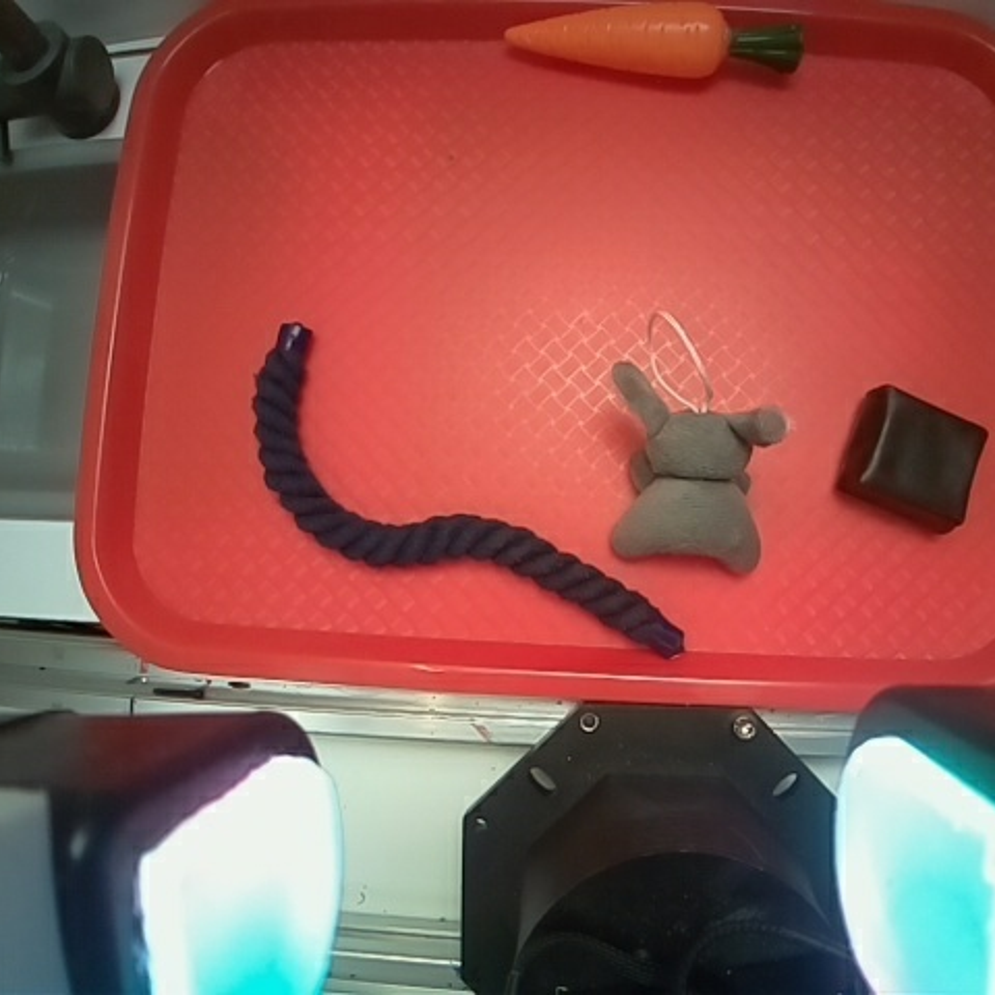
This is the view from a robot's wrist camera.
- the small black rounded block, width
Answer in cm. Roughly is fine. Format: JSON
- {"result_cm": 5}
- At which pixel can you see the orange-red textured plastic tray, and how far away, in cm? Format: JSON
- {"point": [450, 185], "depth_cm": 30}
